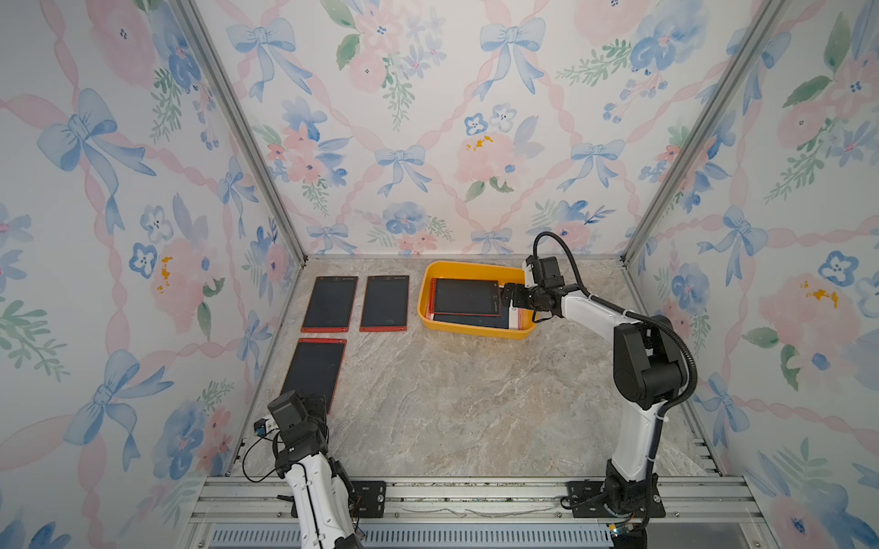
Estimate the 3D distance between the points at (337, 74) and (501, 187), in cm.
53.3
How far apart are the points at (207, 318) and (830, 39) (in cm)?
133.8
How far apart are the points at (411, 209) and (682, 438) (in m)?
0.98
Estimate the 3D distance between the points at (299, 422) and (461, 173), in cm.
77.5
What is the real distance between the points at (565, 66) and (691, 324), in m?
0.76
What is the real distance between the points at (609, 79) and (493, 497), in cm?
102.2
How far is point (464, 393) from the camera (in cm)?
91.6
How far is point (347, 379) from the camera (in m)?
0.94
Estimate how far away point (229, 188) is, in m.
0.86
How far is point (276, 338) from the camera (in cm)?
107.1
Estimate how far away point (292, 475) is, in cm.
56.2
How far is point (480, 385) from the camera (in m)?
0.93
